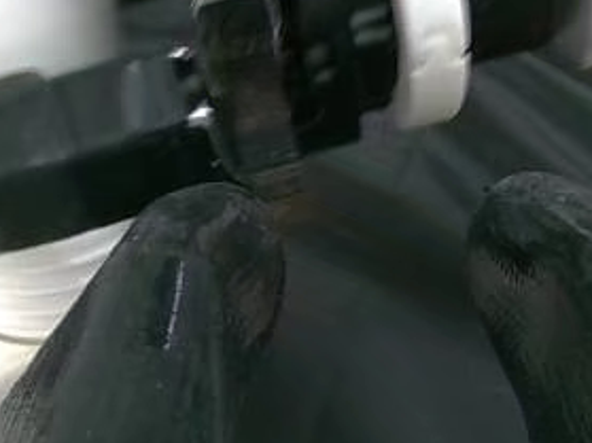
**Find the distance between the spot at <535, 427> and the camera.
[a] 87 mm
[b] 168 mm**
[a] 87 mm

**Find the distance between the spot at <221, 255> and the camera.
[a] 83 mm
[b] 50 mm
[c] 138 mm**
[a] 83 mm

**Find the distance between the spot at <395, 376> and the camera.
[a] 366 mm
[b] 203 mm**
[b] 203 mm

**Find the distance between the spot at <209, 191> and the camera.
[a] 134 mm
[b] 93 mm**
[b] 93 mm

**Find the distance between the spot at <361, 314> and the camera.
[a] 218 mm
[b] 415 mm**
[a] 218 mm

